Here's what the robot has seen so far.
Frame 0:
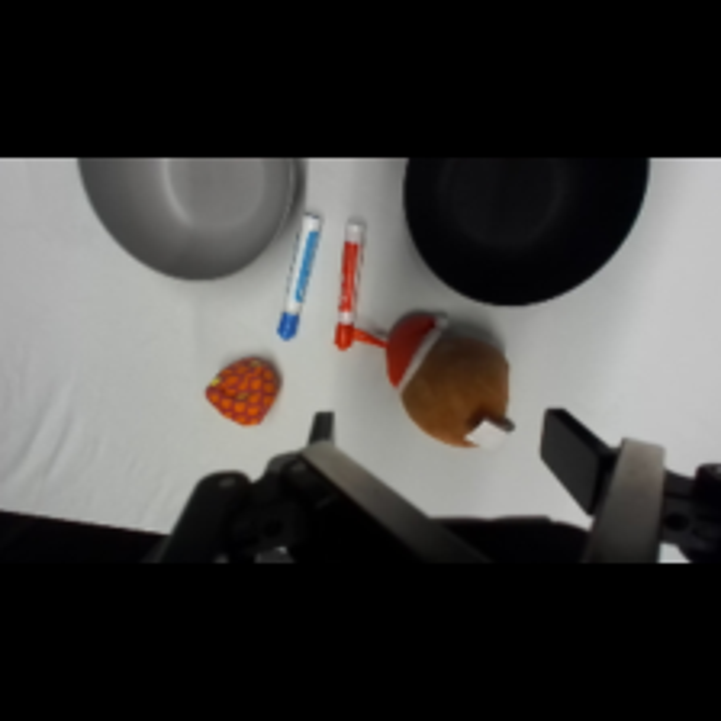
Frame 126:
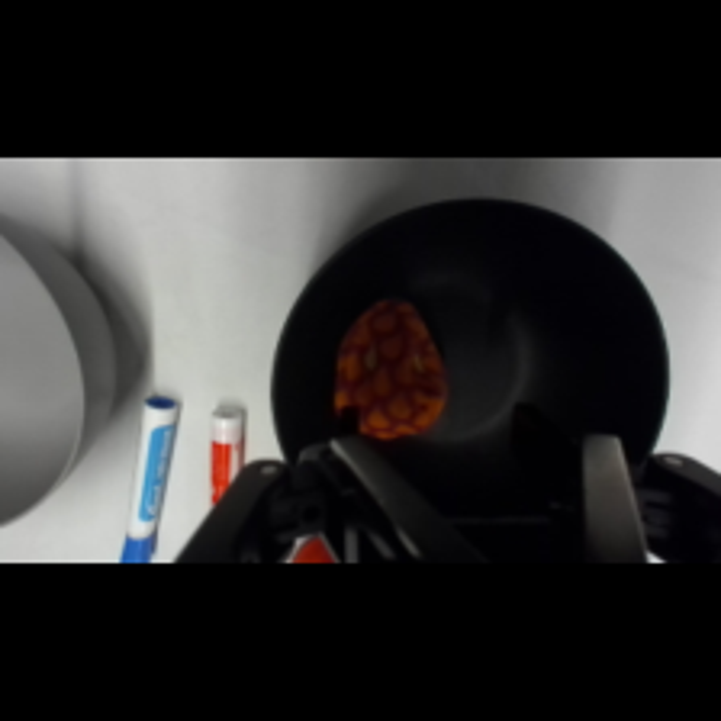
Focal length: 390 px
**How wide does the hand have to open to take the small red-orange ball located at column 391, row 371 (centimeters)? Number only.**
5.6

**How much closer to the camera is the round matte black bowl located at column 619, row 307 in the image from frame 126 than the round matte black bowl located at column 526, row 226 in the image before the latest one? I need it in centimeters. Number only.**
17.9

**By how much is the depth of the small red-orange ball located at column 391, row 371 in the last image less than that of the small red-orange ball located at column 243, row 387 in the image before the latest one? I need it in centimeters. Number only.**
18.8

